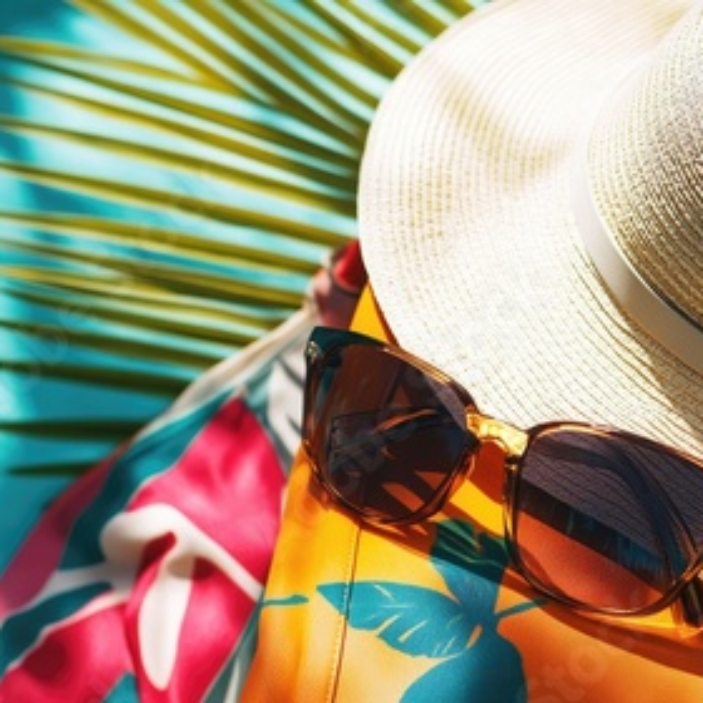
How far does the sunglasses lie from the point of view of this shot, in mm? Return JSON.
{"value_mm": 639}
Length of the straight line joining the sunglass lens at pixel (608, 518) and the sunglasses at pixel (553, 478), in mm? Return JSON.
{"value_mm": 21}
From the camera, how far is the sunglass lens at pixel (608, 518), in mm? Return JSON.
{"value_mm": 643}
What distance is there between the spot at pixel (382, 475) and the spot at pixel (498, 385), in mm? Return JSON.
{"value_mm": 51}
